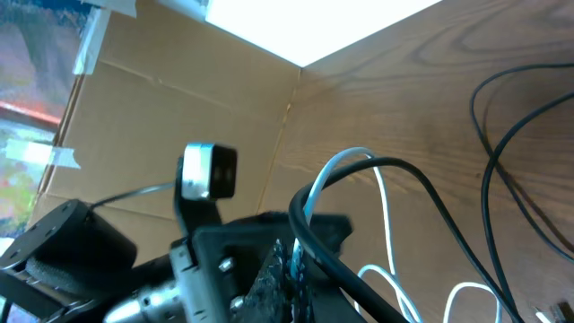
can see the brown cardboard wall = Yes
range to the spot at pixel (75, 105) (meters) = 0.766
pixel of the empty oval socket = Not in frame
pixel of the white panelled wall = No white panelled wall in view
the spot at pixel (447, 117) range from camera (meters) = 0.432
